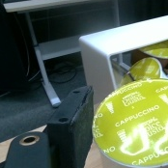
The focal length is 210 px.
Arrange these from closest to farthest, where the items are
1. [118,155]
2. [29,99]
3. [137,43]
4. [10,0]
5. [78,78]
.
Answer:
[118,155] → [137,43] → [10,0] → [29,99] → [78,78]

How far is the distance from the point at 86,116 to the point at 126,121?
0.018m

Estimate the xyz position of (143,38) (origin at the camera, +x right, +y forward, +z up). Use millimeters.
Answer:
(60, 205, 46)

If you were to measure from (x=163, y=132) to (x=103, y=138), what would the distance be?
0.083 feet

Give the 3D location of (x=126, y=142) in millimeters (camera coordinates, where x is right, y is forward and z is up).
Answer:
(17, 83, -24)

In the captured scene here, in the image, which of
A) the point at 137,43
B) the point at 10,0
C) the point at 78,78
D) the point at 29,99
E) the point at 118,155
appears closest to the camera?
the point at 118,155

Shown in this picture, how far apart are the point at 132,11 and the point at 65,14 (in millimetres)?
593

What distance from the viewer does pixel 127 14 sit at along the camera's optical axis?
186.5cm

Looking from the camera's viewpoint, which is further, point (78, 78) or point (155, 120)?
point (78, 78)

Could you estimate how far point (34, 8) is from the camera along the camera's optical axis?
1.273 meters

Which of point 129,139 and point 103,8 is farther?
point 103,8

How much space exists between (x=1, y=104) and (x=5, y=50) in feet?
1.519

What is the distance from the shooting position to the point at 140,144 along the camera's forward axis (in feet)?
0.260

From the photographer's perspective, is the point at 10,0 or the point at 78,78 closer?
the point at 10,0

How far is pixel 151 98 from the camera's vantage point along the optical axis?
94 millimetres

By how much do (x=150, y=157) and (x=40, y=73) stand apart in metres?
1.867

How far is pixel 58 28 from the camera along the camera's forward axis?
6.136 feet

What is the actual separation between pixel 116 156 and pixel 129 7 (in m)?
1.933

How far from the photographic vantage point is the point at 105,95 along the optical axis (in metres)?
0.214

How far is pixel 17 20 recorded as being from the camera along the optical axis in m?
1.711

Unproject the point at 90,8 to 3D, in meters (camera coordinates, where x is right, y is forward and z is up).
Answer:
(0.059, 1.804, 0.641)

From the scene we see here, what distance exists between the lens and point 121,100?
10.1cm

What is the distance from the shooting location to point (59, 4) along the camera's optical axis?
51.42 inches
